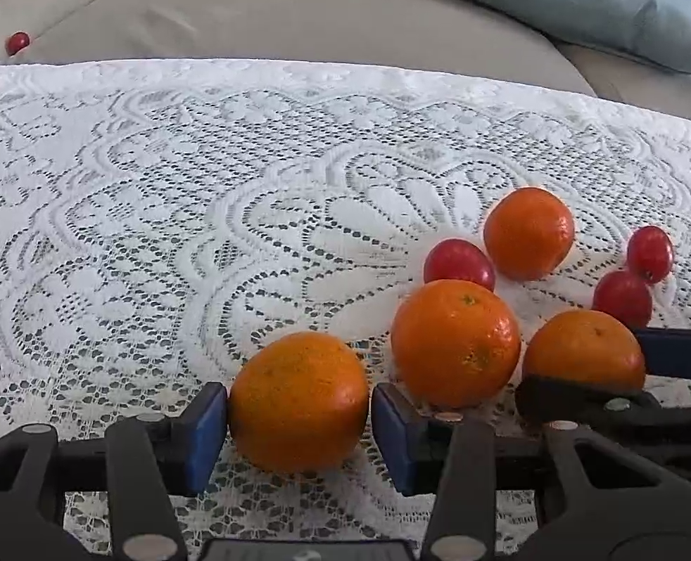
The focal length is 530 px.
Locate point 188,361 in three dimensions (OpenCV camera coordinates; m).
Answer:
(-0.059, 0.031, 0.192)

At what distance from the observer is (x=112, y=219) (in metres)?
0.251

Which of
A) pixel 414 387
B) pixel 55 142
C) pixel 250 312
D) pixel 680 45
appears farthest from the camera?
pixel 680 45

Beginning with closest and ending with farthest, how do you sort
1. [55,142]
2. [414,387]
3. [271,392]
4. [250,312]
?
[271,392] → [414,387] → [250,312] → [55,142]

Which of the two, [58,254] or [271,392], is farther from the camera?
[58,254]

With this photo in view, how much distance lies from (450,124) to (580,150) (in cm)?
10.7

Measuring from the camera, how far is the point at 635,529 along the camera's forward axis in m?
0.059

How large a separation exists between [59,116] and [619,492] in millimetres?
405

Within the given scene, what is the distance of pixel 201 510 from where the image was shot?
14.9cm

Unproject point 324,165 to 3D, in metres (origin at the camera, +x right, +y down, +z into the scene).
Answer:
(-0.012, -0.068, 0.308)

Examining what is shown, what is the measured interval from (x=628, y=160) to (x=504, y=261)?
8.92 inches

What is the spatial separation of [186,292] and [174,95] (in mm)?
221

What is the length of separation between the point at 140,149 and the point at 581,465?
30.3 centimetres

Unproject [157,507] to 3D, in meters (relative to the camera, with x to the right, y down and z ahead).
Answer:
(-0.026, 0.033, 0.067)

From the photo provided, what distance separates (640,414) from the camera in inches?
4.72

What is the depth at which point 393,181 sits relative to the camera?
29.8 centimetres

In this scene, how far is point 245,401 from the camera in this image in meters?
0.142

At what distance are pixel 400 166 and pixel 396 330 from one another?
16.0cm

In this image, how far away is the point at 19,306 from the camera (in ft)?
0.657

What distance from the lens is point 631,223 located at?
0.301 m

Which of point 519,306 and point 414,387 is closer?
point 414,387

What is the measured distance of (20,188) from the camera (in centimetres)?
26.6

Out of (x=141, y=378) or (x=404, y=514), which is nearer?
(x=404, y=514)
